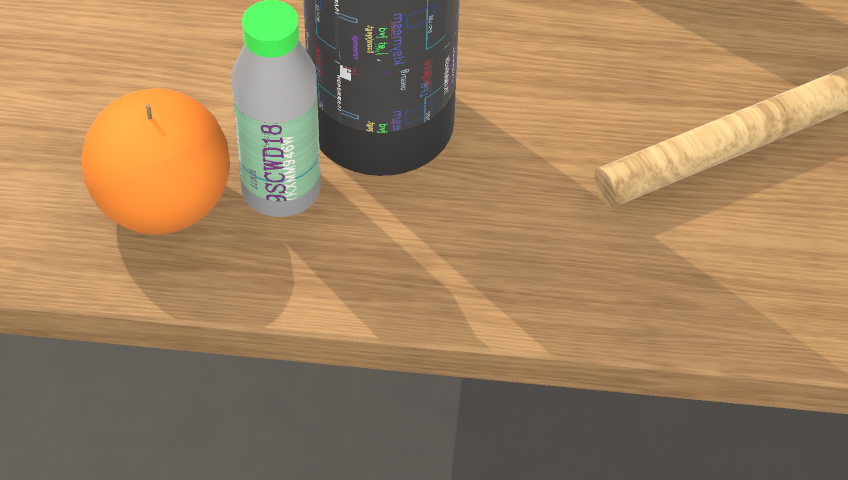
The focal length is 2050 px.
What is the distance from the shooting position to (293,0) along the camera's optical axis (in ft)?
4.268

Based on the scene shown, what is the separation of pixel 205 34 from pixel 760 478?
32.90 inches

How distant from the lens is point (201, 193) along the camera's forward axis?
3.762 feet

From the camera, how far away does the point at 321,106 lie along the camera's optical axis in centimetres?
119.1

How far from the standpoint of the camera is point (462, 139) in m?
1.234

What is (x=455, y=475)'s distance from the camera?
1893 millimetres

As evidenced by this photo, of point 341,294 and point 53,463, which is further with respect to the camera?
point 53,463

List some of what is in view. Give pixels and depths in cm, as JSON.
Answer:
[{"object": "bottle", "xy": [276, 113], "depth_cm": 112.2}]

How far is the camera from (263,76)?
110.8 centimetres

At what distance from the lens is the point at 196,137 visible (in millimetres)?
1141

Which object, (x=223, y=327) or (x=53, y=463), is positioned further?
(x=53, y=463)

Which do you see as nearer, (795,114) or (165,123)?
(165,123)

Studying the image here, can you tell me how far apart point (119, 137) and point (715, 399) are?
1.194ft

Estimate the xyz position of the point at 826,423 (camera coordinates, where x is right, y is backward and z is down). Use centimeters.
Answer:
(37.9, -193.3, 17.3)

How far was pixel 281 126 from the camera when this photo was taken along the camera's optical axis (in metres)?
1.132

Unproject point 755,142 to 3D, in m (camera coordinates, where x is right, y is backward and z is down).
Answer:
(0.196, -1.216, -0.058)

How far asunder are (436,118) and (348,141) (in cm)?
5.3

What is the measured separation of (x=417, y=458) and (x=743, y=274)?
0.773 m
